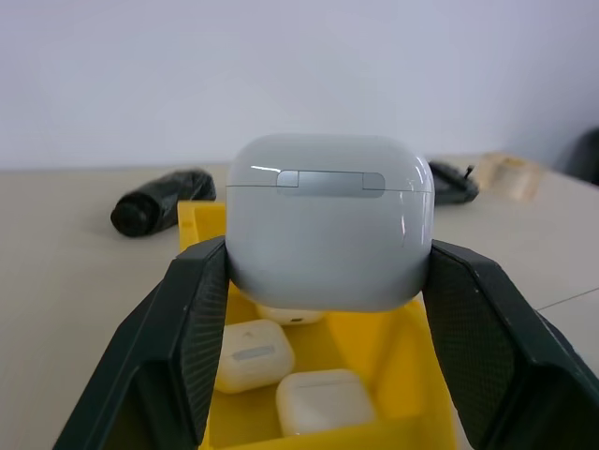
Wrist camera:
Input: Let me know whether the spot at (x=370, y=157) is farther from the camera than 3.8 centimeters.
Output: Yes.
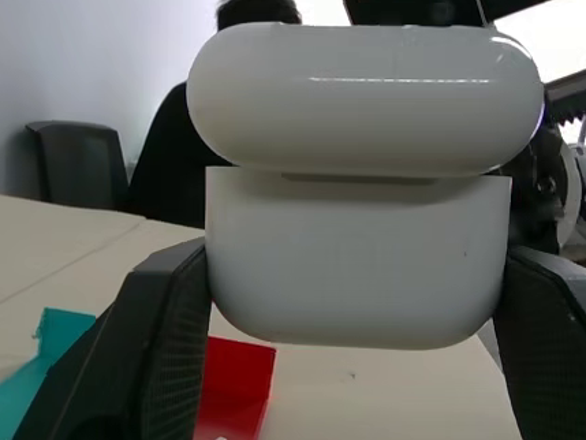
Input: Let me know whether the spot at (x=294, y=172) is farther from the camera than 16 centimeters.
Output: No.
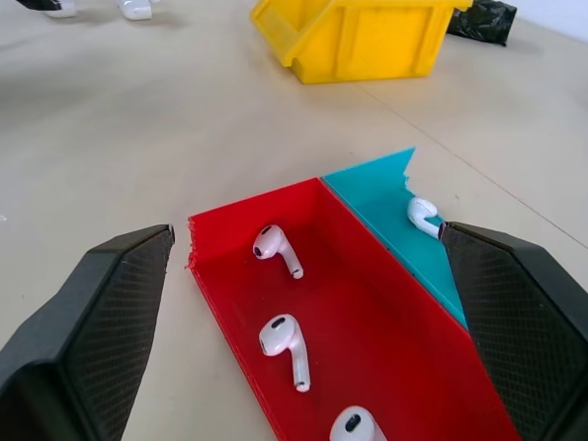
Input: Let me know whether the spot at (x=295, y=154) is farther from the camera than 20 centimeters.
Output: Yes.
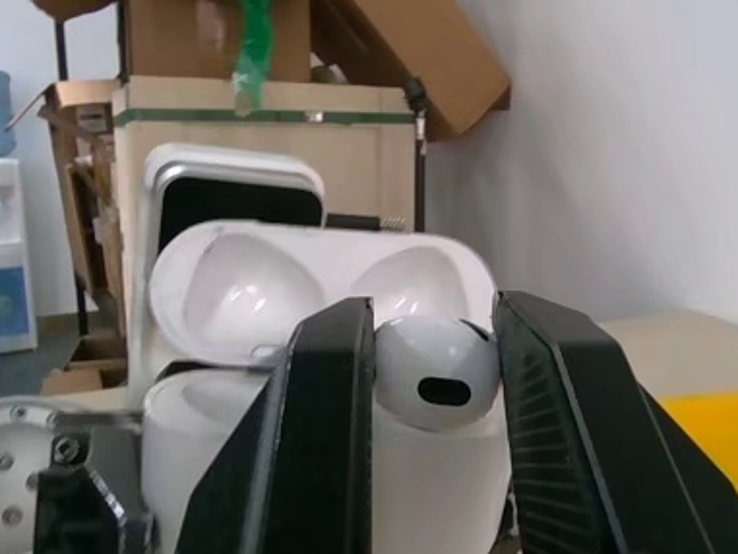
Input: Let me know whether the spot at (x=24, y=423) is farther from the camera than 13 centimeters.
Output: Yes.
